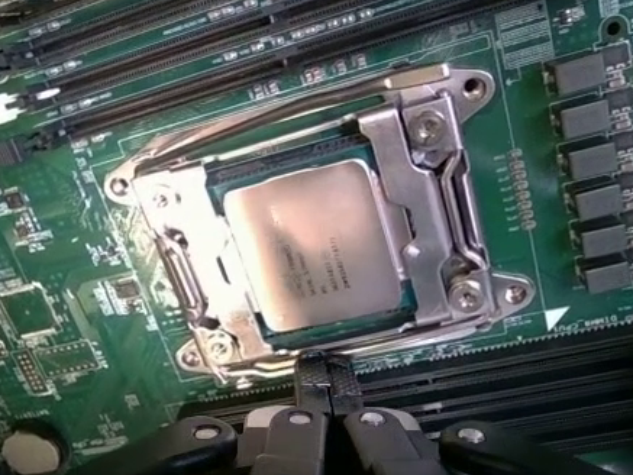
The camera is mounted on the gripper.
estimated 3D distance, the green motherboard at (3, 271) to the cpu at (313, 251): 9.6 centimeters.
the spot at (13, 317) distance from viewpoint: 17.2 centimeters.
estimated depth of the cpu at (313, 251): 14.7 centimeters.
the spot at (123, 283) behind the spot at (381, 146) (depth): 2.8 centimeters.
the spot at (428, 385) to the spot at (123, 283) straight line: 9.2 centimeters.
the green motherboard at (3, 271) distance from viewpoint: 16.6 centimeters.
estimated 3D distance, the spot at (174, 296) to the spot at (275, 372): 3.7 centimeters.
